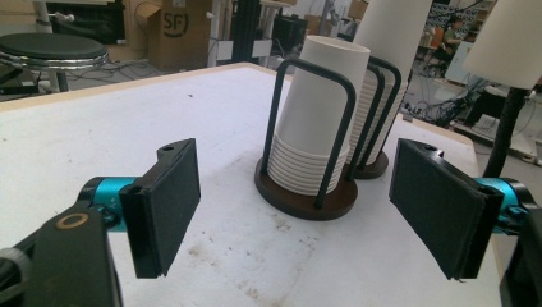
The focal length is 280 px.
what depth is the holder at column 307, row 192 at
Maybe 0.258 m.
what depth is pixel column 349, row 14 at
Maybe 2.407 m.
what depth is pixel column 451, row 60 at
Maybe 4.146 m.
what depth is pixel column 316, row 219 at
Maybe 0.250 m.
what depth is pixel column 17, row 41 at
Maybe 0.897 m.
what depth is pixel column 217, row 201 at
Maybe 0.250 m.
